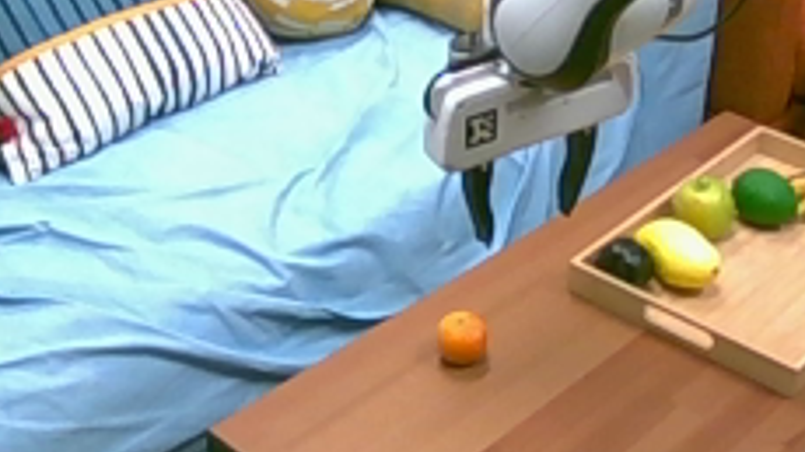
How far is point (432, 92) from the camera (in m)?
1.128
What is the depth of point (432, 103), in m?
1.133
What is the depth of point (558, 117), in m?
1.200
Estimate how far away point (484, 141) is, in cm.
116.7
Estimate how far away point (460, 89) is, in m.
1.129
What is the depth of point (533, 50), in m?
0.983
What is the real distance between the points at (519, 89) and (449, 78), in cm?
6.4
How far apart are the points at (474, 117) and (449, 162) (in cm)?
4.3
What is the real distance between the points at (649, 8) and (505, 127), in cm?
19.8
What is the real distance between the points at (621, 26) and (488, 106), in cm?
18.5
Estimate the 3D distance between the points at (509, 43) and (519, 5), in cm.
3.0
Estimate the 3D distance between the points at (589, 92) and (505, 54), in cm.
21.8
